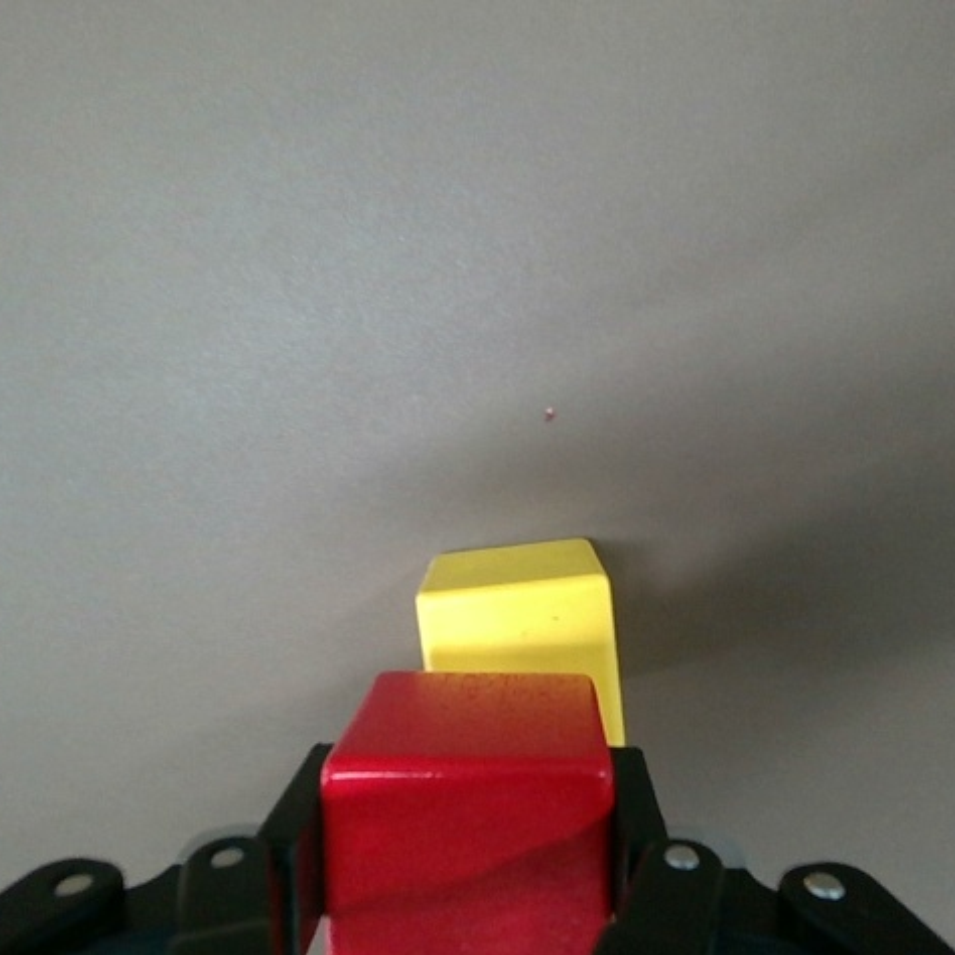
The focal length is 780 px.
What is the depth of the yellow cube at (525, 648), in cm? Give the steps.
Actual size ≈ 4.9 cm
Edge pixels: (422, 659), (615, 639)
Size in the image = √((615 - 422)² + (659 - 639)²) = 194 px
Distance from the camera = focal length · actual size / size in the image = 780 · 4.9 / 194 = 19.7 cm
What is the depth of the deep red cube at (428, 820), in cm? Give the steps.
Actual size ≈ 5.0 cm
Edge pixels: (321, 820), (609, 820)
Size in the image = 609 - 321 = 288 px
Distance from the camera = focal length · actual size / size in the image = 780 · 5.0 / 288 = 13.5 cm
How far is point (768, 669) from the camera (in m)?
0.255
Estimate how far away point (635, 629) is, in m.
0.251
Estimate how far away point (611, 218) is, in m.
0.232
